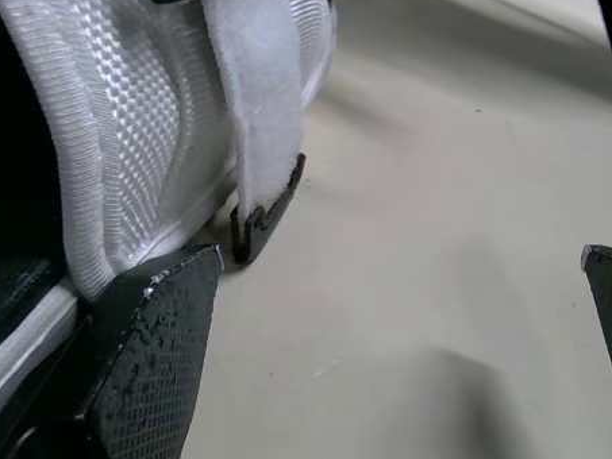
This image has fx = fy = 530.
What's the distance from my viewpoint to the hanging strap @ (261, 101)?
92 millimeters

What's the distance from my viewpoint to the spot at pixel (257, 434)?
83 millimeters

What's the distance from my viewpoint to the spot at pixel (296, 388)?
91 millimeters

